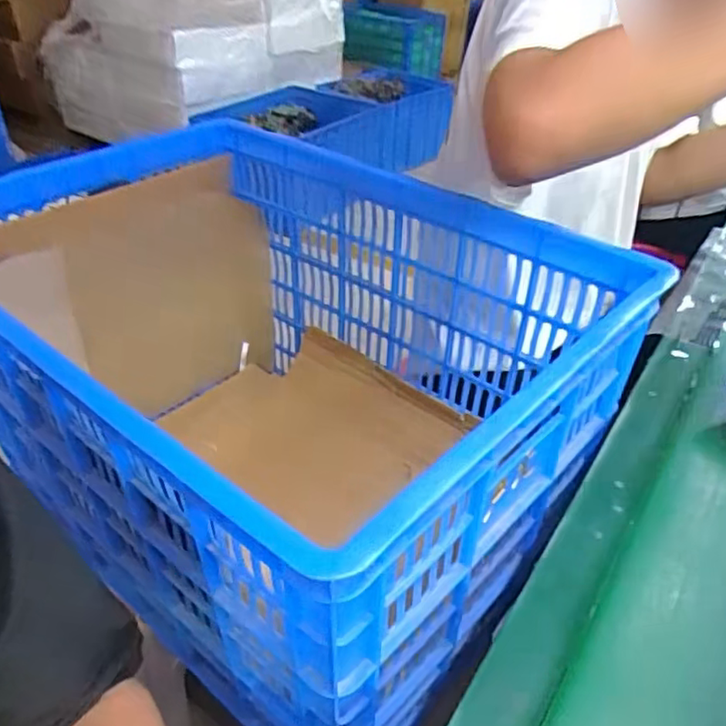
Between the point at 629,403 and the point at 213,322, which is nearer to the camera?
the point at 629,403

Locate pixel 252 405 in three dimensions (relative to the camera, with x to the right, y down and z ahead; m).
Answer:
(-0.197, 0.080, 1.094)

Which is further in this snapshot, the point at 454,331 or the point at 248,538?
the point at 454,331

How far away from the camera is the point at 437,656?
544mm

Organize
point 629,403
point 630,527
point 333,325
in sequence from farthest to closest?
point 333,325
point 629,403
point 630,527

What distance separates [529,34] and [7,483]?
22.26 inches

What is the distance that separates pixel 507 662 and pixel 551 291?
394 millimetres

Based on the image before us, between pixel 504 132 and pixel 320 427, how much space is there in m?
0.620

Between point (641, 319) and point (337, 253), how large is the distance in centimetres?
44.4

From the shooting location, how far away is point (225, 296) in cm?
101.4

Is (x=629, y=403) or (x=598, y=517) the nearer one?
(x=598, y=517)

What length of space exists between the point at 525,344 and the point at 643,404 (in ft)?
0.483

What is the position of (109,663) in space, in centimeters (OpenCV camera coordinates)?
(-14.2, 16.8, 32.1)

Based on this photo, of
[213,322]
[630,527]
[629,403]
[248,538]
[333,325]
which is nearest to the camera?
[248,538]

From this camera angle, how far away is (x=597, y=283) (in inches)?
24.67

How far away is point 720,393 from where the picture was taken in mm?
646

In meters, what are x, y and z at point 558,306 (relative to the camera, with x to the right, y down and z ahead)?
(0.205, -0.055, 0.659)

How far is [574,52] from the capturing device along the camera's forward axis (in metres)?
0.516

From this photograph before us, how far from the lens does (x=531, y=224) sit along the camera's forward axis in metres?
0.654

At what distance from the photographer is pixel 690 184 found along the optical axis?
38.19 inches

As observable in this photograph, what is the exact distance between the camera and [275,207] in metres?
0.907

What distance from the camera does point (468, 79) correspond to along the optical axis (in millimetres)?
797

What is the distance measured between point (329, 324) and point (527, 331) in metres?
0.333
